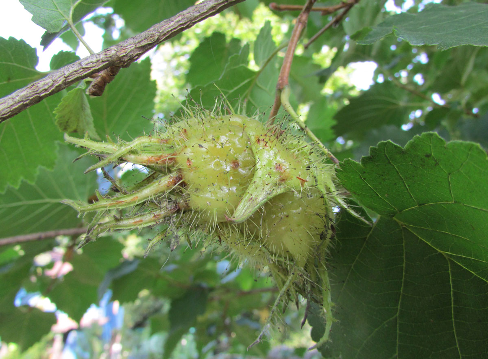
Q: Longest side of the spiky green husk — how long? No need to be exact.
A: 6 centimeters
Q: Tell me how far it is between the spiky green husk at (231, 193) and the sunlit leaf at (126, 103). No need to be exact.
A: 8 centimeters
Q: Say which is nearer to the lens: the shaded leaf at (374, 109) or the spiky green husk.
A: the spiky green husk
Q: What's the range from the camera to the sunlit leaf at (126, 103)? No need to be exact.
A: 15 centimeters
